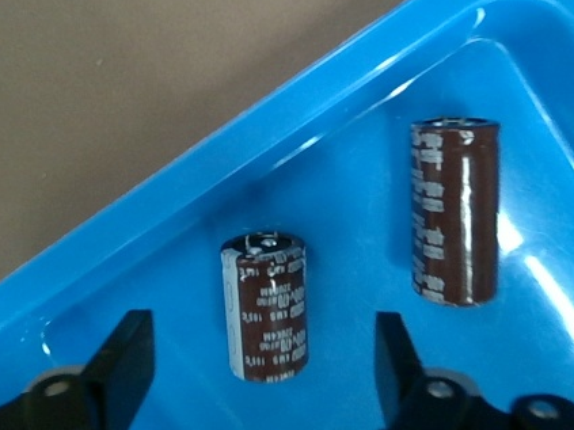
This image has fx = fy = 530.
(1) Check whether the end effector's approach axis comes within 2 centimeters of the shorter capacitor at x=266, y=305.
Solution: yes
